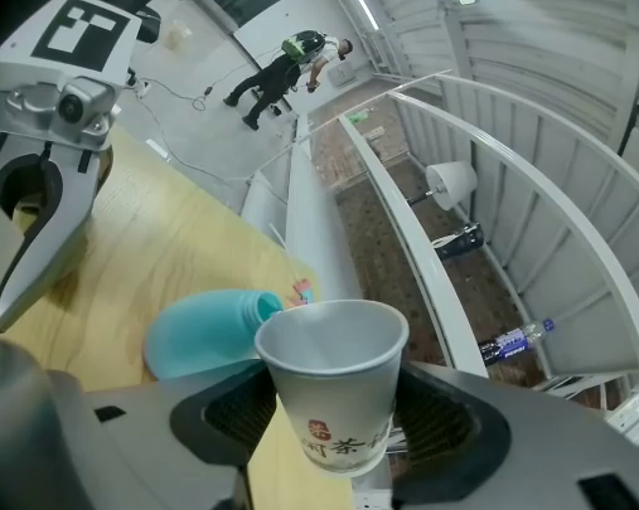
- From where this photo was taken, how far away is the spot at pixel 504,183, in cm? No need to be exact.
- approximately 50 centimeters
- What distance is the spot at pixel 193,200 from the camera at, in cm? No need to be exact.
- approximately 26 centimeters
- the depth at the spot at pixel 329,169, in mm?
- approximately 2240 millimeters
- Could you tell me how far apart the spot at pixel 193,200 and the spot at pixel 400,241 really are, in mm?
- approximately 1151 millimeters
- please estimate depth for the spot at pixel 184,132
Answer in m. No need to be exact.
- approximately 1.19 meters
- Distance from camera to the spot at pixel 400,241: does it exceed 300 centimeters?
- no
